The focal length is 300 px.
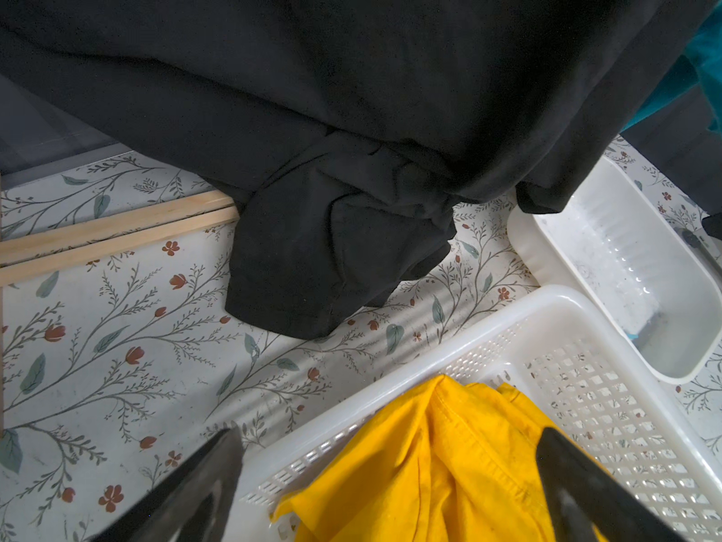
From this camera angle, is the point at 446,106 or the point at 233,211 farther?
the point at 233,211

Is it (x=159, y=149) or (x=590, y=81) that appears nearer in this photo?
(x=590, y=81)

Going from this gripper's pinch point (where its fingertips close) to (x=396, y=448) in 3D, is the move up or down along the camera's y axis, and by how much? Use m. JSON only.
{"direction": "down", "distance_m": 0.059}

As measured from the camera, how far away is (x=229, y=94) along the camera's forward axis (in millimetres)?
215

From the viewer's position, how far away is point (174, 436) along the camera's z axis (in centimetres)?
27.6

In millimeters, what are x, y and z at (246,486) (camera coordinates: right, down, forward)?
(-65, 115, 180)

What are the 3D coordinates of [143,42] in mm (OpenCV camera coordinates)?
(-120, -119, 179)

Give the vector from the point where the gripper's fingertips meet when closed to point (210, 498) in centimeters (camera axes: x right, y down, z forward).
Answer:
(-4.8, 0.6, -1.1)

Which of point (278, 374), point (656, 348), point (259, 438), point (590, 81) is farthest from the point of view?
point (656, 348)

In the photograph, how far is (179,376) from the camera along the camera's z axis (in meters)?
0.295

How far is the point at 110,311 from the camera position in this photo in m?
0.314

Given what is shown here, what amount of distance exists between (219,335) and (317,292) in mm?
104

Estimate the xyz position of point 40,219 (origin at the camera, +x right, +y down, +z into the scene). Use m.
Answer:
(-0.332, -0.050, 0.346)

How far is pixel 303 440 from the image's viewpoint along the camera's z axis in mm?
189

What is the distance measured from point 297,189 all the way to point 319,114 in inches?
2.76

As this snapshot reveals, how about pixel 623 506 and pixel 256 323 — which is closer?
pixel 623 506

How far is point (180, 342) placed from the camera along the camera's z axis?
0.307 meters

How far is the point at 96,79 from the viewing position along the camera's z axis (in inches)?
7.62

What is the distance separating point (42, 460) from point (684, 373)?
0.573 meters

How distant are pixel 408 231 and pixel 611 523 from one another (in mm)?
285

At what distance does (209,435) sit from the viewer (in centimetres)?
27.8

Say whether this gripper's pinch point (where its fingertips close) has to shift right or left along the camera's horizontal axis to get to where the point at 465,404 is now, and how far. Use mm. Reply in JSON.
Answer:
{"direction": "right", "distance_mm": 67}

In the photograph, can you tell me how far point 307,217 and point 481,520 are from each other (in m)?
0.264

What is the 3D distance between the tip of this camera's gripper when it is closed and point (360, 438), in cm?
12.3

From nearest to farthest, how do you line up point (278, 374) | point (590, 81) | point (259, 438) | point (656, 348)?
point (590, 81), point (259, 438), point (278, 374), point (656, 348)

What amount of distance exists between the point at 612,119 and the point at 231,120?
0.250 m

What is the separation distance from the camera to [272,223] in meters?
0.299
